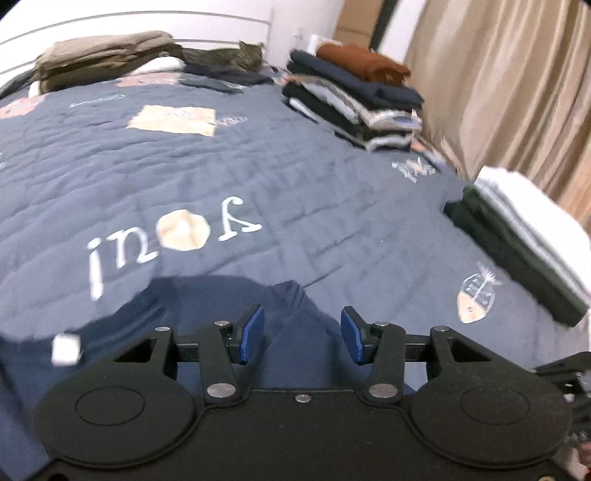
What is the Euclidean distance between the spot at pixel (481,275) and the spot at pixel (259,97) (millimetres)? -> 786 millimeters
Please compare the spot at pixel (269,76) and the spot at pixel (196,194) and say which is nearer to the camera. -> The spot at pixel (196,194)
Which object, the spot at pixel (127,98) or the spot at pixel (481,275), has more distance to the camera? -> The spot at pixel (127,98)
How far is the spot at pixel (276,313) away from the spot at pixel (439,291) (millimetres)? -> 212 millimeters
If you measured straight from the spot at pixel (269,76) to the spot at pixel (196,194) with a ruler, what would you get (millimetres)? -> 1069 millimeters
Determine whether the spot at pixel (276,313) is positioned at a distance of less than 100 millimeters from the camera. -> No
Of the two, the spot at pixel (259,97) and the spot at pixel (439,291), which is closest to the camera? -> The spot at pixel (439,291)
